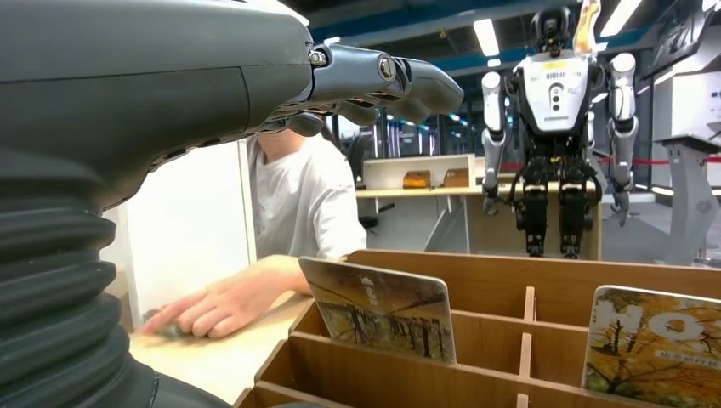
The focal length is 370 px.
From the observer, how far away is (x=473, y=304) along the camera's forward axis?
0.599 feet

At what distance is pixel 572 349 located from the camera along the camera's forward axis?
13.4 centimetres

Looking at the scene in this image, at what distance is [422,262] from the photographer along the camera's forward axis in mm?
193

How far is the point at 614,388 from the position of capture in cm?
11.1

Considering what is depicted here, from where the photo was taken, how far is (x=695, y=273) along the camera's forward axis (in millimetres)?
137

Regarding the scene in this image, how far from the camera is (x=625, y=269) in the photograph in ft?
0.486

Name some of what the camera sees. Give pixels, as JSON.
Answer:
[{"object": "cards", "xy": [380, 308]}]

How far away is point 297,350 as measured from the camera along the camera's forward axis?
0.163 meters
